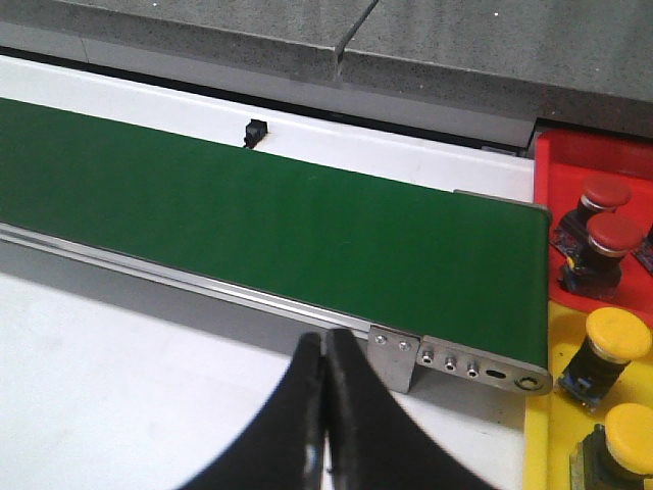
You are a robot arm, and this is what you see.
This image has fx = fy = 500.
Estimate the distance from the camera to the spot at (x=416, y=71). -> 536 mm.
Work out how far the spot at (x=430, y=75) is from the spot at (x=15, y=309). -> 447 mm.
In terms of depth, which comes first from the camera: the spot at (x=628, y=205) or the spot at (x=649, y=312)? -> The spot at (x=649, y=312).
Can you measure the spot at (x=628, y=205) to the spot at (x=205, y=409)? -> 445 mm.
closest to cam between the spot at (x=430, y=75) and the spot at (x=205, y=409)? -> The spot at (x=205, y=409).
